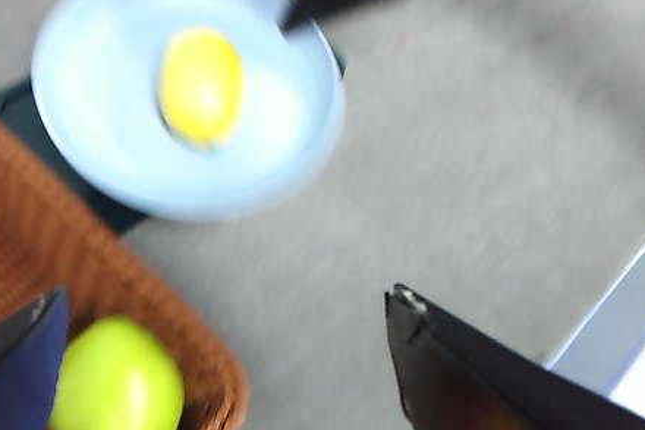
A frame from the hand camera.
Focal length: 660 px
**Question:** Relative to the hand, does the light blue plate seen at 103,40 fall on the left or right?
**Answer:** Left, I think.

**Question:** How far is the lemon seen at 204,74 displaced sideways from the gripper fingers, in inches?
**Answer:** It comes to 0.7 inches to the left.

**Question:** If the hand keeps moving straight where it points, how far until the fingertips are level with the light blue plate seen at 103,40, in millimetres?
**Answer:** 418 millimetres forward.

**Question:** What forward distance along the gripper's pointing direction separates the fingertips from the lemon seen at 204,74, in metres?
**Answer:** 0.354 metres from the fingertips.

